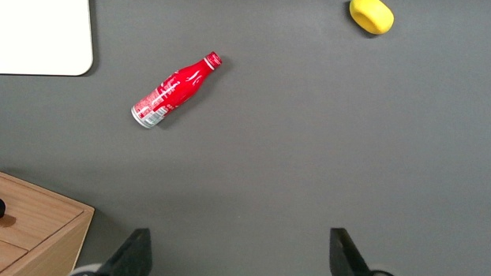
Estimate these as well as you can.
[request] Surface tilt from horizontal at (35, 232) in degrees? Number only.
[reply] 82
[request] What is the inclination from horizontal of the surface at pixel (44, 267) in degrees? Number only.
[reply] 85
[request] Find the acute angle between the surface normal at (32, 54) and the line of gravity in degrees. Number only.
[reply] 1
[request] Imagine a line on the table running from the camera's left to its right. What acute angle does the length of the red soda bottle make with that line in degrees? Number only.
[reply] 37
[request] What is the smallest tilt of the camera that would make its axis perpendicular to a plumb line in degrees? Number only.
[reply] 79
